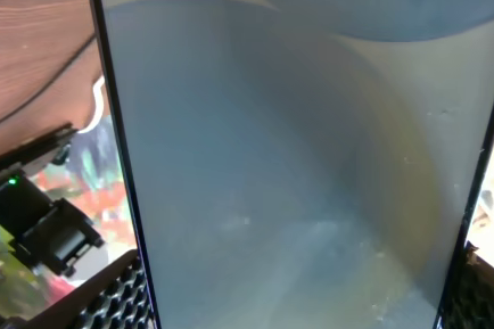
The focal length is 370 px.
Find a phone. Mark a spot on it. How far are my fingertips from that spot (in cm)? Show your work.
Where the fingertips would meet: at (278, 269), depth ≈ 9.5 cm
Phone: at (310, 50), depth ≈ 6.2 cm
Ahead = object depth - fingertip depth = 6.2 - 9.5 = -3.3 cm
Right of the fingertips ≈ 0.6 cm
Down from the fingertips ≈ -4.8 cm
Distance = sqrt(ahead^2 + right^2 + down^2) = sqrt((-3.3)^2 + 0.6^2 + (-4.8)^2) = 5.9 cm
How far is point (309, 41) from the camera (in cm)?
6.1
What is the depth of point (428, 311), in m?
0.080
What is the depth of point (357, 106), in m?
0.066
